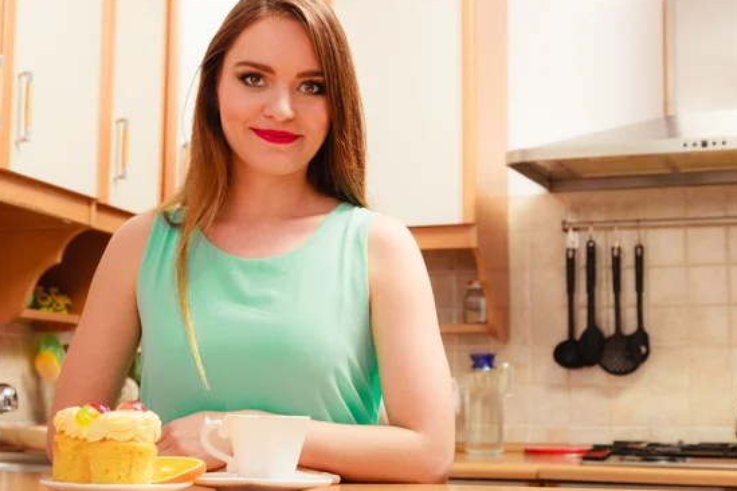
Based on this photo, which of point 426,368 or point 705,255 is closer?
point 426,368

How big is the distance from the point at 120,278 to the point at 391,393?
1.17 ft

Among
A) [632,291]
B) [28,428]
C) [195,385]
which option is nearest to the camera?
[195,385]

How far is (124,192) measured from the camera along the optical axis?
285 centimetres

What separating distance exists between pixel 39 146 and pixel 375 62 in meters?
1.08

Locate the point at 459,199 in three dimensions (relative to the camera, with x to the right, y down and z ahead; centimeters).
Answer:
(25, -13, 309)

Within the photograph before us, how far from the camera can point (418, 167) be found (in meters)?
3.14

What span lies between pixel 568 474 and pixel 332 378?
5.02 feet

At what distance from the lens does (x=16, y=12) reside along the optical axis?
7.90ft

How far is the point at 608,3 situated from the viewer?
3.36m

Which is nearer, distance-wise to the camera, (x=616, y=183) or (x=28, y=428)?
(x=28, y=428)

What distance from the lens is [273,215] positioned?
1395 millimetres

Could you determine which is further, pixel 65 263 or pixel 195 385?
pixel 65 263

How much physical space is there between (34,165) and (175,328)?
1.29 metres

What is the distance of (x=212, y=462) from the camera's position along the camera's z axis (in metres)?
1.16

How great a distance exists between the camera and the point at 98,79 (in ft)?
9.01

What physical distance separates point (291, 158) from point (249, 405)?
29 cm

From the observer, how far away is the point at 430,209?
3110mm

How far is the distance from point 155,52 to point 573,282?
1.34 metres

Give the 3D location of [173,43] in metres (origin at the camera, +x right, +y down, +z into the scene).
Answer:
(-0.53, -0.55, 3.11)

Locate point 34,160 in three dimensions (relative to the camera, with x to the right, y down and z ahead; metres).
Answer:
(-0.72, -0.18, 2.45)

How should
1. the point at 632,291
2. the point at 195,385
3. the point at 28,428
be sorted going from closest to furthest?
the point at 195,385 → the point at 28,428 → the point at 632,291

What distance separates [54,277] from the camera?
10.1 ft
